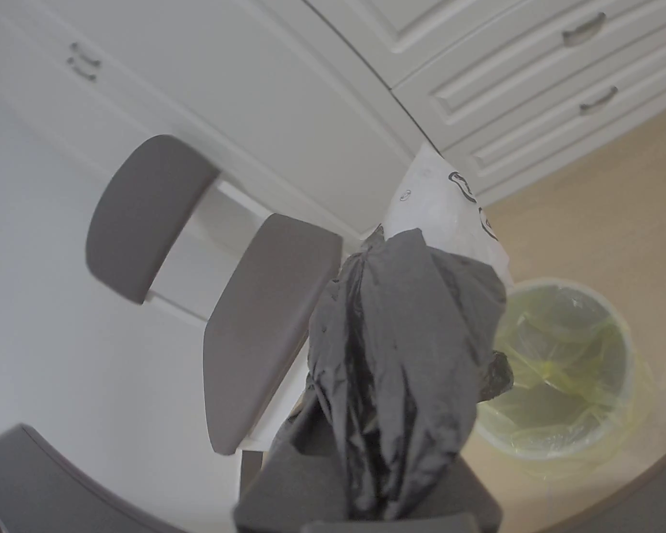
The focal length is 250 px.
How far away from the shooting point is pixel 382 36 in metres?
0.31

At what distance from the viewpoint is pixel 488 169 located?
0.51 meters

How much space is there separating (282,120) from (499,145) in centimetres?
49.1

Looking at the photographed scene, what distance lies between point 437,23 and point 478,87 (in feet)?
0.48

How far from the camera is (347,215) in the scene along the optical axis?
0.70 metres

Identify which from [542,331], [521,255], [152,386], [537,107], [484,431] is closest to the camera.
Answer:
[484,431]

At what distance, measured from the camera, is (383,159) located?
1.735 feet

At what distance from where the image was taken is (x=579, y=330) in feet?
0.81

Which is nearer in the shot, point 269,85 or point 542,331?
point 542,331

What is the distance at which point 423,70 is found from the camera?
34.3cm

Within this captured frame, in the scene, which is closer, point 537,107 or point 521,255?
point 537,107

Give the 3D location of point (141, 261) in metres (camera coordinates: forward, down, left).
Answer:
(0.510, 0.003, 0.448)

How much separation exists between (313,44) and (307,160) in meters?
0.26

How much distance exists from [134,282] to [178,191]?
240 millimetres

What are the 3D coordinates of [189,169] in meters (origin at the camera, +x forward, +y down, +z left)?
(0.505, -0.209, 0.333)

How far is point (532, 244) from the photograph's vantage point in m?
0.49

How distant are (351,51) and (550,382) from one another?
644mm

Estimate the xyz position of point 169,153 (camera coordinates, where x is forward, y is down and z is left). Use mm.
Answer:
(478, -241, 377)

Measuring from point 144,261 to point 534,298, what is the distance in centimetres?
75.3

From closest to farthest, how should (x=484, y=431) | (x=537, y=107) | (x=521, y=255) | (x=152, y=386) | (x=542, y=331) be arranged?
(x=484, y=431) → (x=542, y=331) → (x=537, y=107) → (x=521, y=255) → (x=152, y=386)

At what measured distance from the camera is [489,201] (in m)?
0.61

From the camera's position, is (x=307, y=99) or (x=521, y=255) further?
(x=521, y=255)

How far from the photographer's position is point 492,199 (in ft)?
1.97
